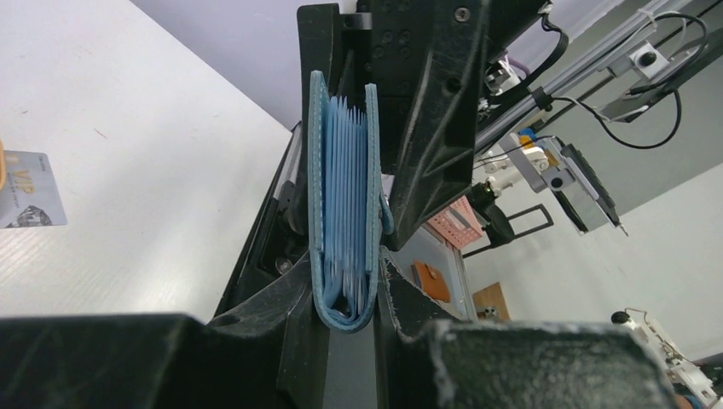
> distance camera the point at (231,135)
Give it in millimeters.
Approximately 610 millimeters
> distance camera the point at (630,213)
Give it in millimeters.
Approximately 2357 millimeters
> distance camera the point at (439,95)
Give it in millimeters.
Approximately 171 millimeters
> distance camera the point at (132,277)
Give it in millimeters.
Approximately 367 millimeters
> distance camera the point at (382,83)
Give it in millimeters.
Approximately 207 millimeters
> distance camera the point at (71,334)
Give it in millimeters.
Approximately 33 millimeters
